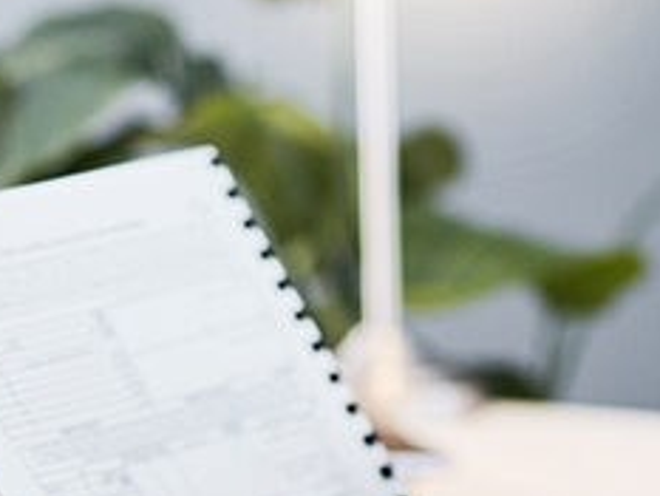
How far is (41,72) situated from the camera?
2.07 m

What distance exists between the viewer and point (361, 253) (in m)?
2.13

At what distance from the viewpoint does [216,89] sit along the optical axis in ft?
7.24

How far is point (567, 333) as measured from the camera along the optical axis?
270 cm

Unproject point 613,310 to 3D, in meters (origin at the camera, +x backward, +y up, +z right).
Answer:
(-2.66, -0.08, 0.36)

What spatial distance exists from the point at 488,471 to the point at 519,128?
45.3 inches

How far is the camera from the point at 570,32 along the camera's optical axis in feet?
8.59

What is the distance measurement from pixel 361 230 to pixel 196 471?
49.7 inches

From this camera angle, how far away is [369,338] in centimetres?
168

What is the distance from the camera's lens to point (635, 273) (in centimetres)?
217

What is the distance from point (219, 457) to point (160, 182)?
14 cm

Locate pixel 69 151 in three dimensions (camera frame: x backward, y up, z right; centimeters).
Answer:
(-203, 9, -24)

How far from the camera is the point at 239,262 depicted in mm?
969

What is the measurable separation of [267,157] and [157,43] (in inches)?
7.6

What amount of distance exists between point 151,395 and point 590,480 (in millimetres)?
701

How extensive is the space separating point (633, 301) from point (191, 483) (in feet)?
5.97

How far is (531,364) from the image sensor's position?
108 inches

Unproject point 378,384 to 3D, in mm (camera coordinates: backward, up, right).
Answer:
(-1663, -107, 39)
